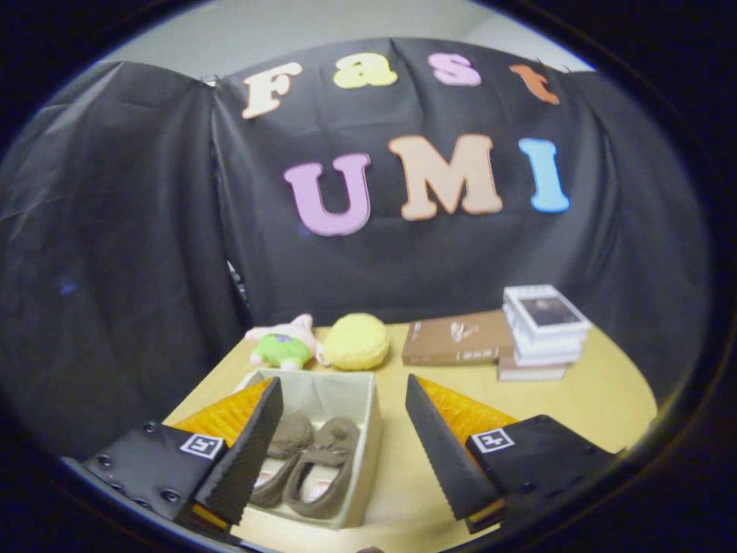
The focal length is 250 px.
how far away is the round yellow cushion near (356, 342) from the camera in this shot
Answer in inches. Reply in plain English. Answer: The round yellow cushion near (356, 342) lies at roughly 21.7 inches from the camera.
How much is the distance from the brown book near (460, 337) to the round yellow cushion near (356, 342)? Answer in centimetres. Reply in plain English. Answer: The 3D distance between the brown book near (460, 337) and the round yellow cushion near (356, 342) comes to 25.0 centimetres.
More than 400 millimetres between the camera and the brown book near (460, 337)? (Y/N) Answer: Y
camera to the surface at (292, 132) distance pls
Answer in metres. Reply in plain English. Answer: The distance from the camera to the surface at (292, 132) is 0.785 metres.
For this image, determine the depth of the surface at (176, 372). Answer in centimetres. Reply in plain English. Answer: The estimated depth of the surface at (176, 372) from the camera is 55.2 centimetres.
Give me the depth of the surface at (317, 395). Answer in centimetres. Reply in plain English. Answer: The surface at (317, 395) appears at a camera distance of 35.3 centimetres.
